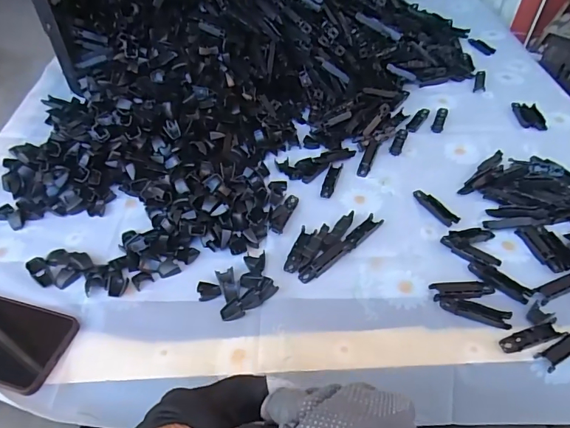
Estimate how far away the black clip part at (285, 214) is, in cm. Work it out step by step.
Endpoints: (293, 195), (272, 231)
Physical size ≈ 5.0 cm
Size in the image = √((293 − 272)² + (231 − 195)²) = 42 px
Focal length ≈ 440 px
Distance from the camera = focal length × physical size ÷ size in the image = 440 × 5.0 ÷ 42 = 52.4 cm
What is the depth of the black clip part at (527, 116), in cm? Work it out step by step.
Endpoints: (511, 103), (547, 129)
Physical size ≈ 6.7 cm
Size in the image = √((547 − 511)² + (129 − 103)²) = 44 px
Distance from the camera = focal length × physical size ÷ size in the image = 440 × 6.7 ÷ 44 = 67.0 cm
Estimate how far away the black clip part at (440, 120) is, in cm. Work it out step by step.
Endpoints: (443, 108), (435, 133)
Physical size ≈ 4.0 cm
Size in the image = √((443 − 435)² + (133 − 108)²) = 26 px
Distance from the camera = focal length × physical size ÷ size in the image = 440 × 4.0 ÷ 26 = 67.7 cm
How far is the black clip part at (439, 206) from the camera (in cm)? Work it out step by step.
Endpoints: (414, 191), (454, 223)
Physical size ≈ 6.4 cm
Size in the image = √((454 − 414)² + (223 − 191)²) = 51 px
Distance from the camera = focal length × physical size ÷ size in the image = 440 × 6.4 ÷ 51 = 55.2 cm
